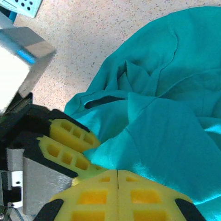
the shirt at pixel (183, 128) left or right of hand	right
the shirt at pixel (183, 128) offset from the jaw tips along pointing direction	2.1in
